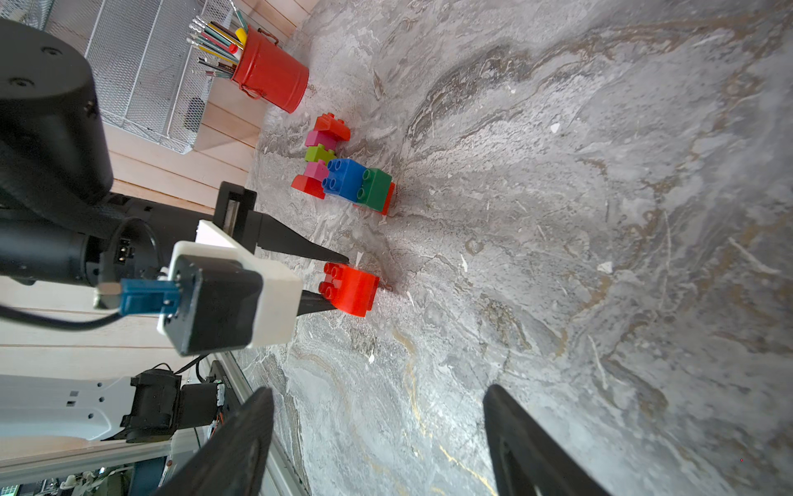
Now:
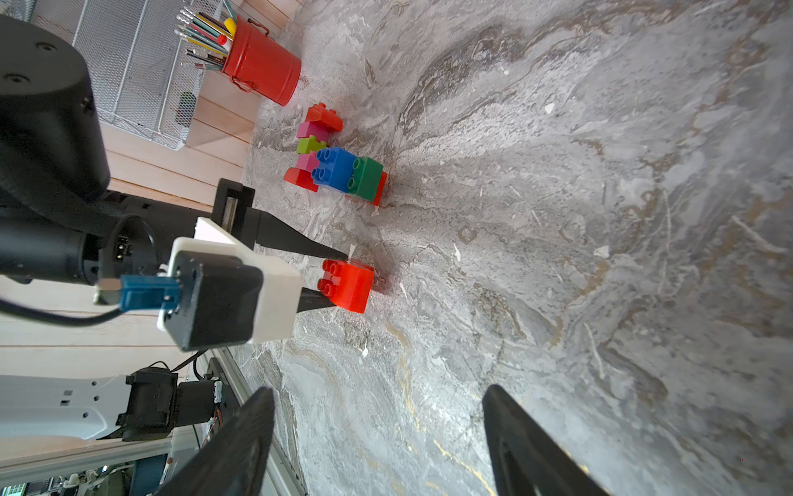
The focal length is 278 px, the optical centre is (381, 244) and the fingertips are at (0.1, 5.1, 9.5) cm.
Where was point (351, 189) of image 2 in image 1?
[361, 200]
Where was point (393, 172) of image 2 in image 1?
[401, 182]
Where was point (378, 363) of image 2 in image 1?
[385, 369]
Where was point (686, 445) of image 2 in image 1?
[685, 454]
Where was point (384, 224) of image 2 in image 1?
[392, 233]
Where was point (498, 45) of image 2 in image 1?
[505, 65]
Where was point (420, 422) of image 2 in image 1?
[426, 428]
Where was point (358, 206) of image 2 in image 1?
[365, 214]
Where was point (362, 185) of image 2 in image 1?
[371, 195]
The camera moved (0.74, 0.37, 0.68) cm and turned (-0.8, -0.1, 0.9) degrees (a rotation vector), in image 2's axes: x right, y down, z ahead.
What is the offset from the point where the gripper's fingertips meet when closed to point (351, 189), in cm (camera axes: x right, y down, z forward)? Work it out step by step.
Match in image 1: (361, 200)
Lens distortion: small, but non-square pixels can throw off triangulation
Estimated depth ≈ 24.5 cm
Right of the camera ≈ -2.6 cm
Down from the camera ≈ -4.5 cm
From the fingertips = (right, down, depth) − fingertips = (-2.6, -4.5, 24.5) − (0.1, 5.1, 9.5) = (-2.7, -9.6, 15.0) cm
Is that point where the fingertips would close? no
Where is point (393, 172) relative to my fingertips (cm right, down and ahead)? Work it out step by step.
Match in image 1: (401, 182)
Lens distortion: small
Corrected for the turn = (401, 182) rotated by (0.8, 0.1, -0.9) degrees = (401, 178)
Parallax in x = 401 − 393 = 8 px, too small to triangulate
Estimated depth ≈ 27.0 cm
Right of the camera ≈ 1.2 cm
Down from the camera ≈ -6.6 cm
From the fingertips = (right, down, depth) − fingertips = (1.2, -6.6, 27.0) − (0.1, 5.1, 9.5) = (1.1, -11.7, 17.5) cm
Is that point where the fingertips would close? no
